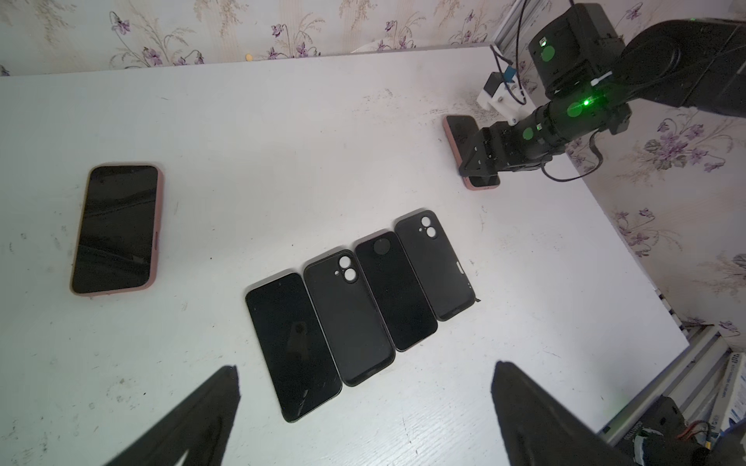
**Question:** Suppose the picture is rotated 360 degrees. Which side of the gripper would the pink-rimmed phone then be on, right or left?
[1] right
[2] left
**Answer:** 2

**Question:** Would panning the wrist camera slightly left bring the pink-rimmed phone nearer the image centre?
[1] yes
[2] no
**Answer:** 1

